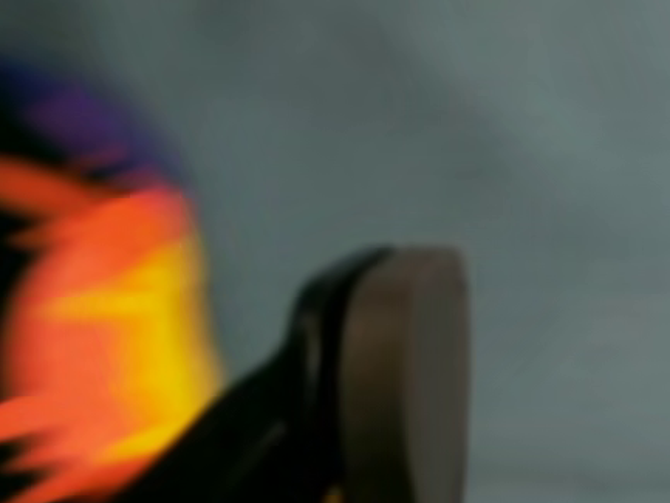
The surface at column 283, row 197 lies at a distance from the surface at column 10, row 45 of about 80 mm.
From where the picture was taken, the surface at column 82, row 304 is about 232 mm away.
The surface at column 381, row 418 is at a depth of 84 mm.
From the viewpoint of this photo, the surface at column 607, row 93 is 226 mm away.
